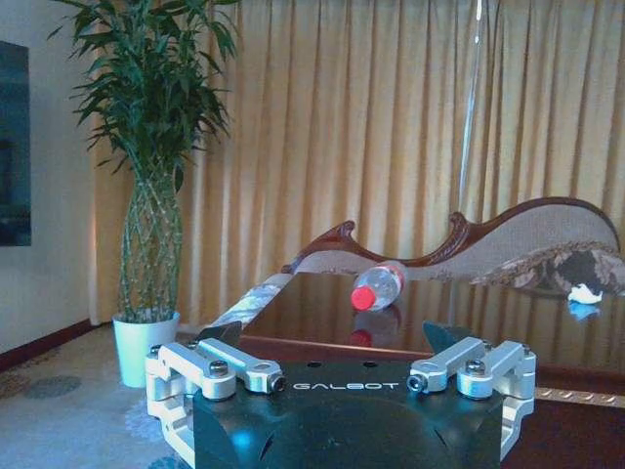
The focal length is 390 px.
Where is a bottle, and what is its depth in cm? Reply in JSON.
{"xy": [378, 285], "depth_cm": 58.7}
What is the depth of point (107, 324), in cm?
274.2
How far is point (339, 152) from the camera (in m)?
2.531
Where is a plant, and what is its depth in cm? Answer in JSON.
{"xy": [150, 93], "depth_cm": 182.4}
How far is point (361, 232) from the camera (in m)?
2.540
